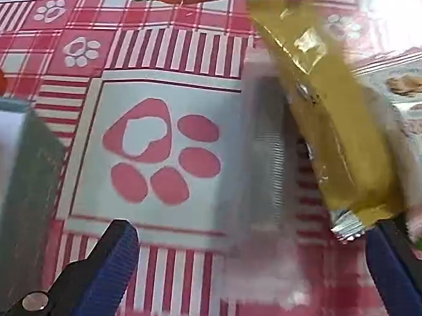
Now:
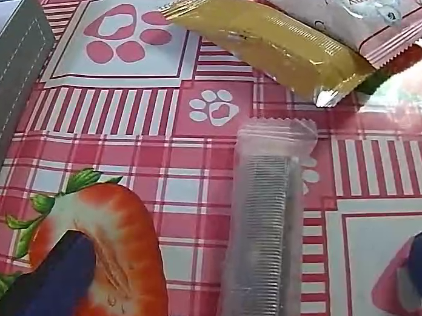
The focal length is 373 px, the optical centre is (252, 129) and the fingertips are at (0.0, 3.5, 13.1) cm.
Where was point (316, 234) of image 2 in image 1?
out of view
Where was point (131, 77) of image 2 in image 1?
[176, 230]
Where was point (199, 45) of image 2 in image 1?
[255, 181]
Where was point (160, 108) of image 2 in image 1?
[219, 283]
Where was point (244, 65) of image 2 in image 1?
[312, 221]
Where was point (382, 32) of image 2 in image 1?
out of view
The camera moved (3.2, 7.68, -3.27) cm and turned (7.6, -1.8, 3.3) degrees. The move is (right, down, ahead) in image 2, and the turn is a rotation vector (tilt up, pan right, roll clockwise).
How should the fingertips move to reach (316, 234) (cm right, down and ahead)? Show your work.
Match in image 1: out of view, so can't triangulate
Depth by eye ≈ 11.6 cm
Right of the camera ≈ 2.1 cm
Down from the camera ≈ 3.4 cm
Offset = (right, down, depth) − fingertips = (2.1, 3.4, 11.6) − (0.0, 3.5, 13.1) = (2.1, -0.1, -1.5) cm
Would closing now pinch that exact spot? maybe
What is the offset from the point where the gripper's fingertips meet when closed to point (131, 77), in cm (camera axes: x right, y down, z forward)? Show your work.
Match in image 1: (176, 230)
Lens distortion: small
Without the rotation = (176, 230) rotated by (-7.6, 1.8, -3.3) degrees = (192, 289)
Disparity in y = 289 − 77 = 212 px
Pixels from centre = 289 − 129 = 160 px
Depth = (focal length × move down − pixels from centre × move ahead) ÷ disparity = (373 × 7.68 − 160 × (-3.27)) ÷ 212 = (2864.64 − (-523.2)) ÷ 212 = 3387.84 ÷ 212 = 16.0 cm
Right of the camera ≈ -5.4 cm
Down from the camera ≈ -2.3 cm
Offset = (right, down, depth) − fingertips = (-5.4, -2.3, 16.0) − (0.0, 3.5, 13.1) = (-5.4, -5.8, 2.9) cm
Would closing now pinch that exact spot? no
